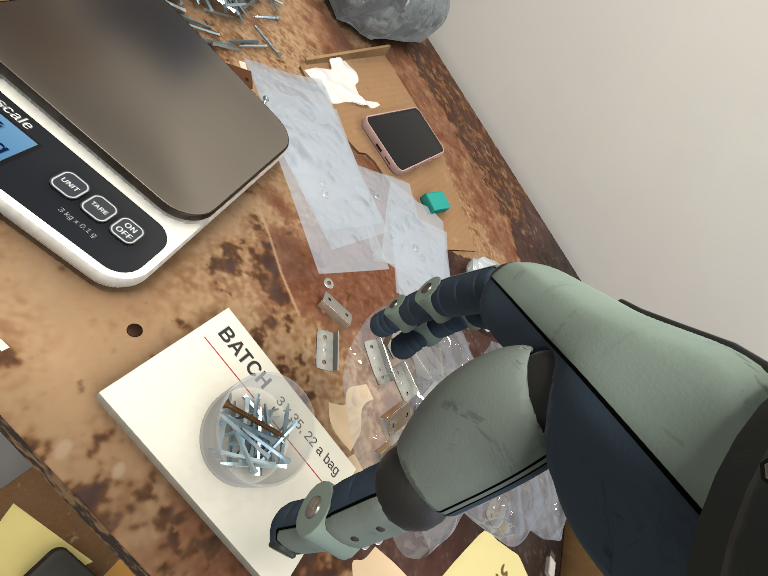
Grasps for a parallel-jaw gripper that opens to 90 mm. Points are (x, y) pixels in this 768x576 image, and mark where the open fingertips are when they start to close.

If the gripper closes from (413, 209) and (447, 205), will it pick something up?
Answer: Yes

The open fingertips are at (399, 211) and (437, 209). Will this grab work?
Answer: No

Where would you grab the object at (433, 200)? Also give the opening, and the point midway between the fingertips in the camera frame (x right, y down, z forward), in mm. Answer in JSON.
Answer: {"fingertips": [[422, 189], [439, 223]], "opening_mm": 45, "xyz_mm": [56, -97, 473]}

